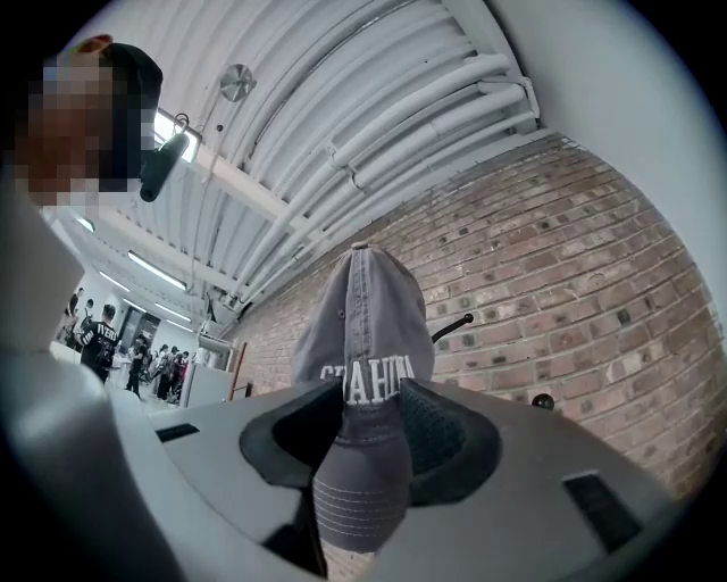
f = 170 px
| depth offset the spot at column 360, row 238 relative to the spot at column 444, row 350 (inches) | 26 |
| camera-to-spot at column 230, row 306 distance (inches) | 100 |
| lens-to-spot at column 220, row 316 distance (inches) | 119 |
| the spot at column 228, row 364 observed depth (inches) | 83 |
